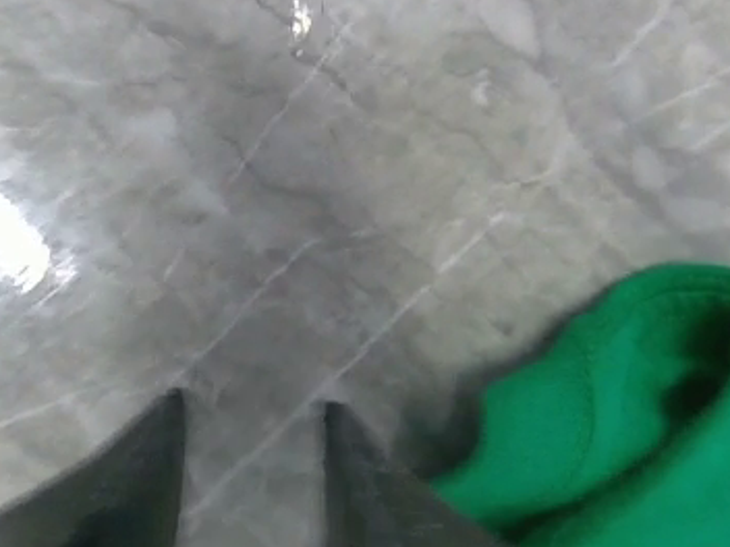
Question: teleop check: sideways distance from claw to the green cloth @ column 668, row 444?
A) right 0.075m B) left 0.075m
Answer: A

